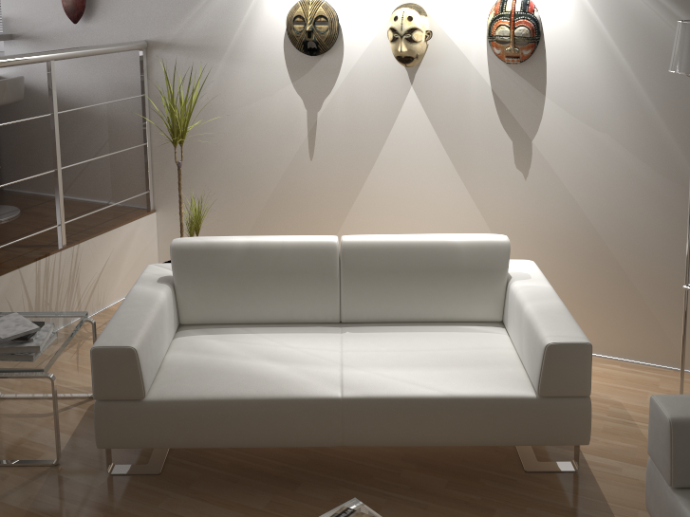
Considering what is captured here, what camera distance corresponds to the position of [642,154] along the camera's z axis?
385 centimetres

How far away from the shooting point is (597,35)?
3.75 meters

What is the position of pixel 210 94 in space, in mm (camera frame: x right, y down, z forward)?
(-784, -944, 4735)

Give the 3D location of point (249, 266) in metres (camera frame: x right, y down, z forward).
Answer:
(-0.41, 0.03, 3.60)

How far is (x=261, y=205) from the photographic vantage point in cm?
481

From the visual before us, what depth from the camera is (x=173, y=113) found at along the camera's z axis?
4.11 m

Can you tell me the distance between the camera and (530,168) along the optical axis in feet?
13.4

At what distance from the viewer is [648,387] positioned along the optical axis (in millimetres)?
3947

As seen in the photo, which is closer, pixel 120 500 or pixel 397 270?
pixel 120 500

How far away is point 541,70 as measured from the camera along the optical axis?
3911 mm

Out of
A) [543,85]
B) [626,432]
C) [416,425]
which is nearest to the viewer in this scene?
[416,425]

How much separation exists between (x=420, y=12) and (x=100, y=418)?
7.72 feet

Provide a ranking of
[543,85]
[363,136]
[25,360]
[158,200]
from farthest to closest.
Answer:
1. [158,200]
2. [363,136]
3. [543,85]
4. [25,360]

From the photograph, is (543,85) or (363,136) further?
(363,136)

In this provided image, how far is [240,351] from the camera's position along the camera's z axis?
338 cm

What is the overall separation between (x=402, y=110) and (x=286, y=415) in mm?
1833

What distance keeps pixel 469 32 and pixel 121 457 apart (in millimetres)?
2460

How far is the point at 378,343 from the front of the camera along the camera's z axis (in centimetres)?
344

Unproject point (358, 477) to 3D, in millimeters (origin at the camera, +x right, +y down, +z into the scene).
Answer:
(48, 802, 3312)

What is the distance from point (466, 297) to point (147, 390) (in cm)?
136

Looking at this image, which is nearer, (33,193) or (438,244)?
(438,244)

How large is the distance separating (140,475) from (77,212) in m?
2.24

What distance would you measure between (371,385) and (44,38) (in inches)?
133
